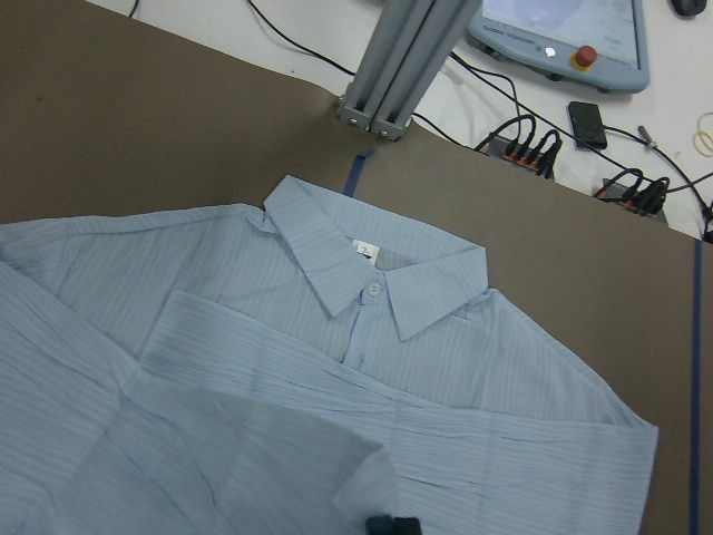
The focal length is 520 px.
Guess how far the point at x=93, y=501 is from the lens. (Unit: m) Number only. 0.363
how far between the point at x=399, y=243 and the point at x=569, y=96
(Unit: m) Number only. 0.461
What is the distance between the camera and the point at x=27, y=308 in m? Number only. 0.390
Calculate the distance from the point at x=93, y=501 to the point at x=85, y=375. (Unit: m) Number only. 0.089
